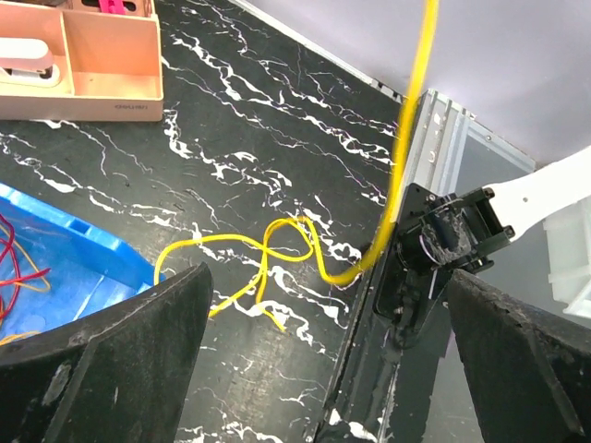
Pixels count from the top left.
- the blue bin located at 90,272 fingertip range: 32.4 centimeters.
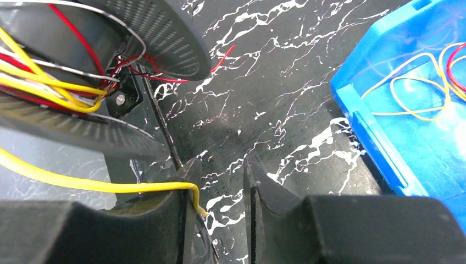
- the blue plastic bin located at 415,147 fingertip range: 20.9 centimeters.
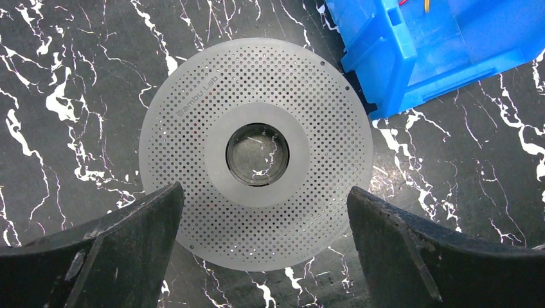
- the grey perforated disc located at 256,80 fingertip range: 11.8 centimeters.
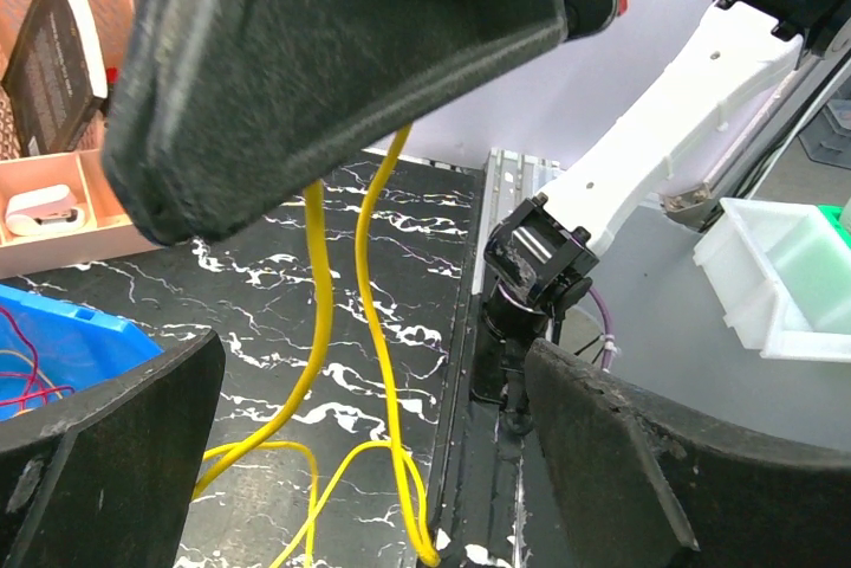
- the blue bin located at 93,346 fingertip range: 31.0 centimeters.
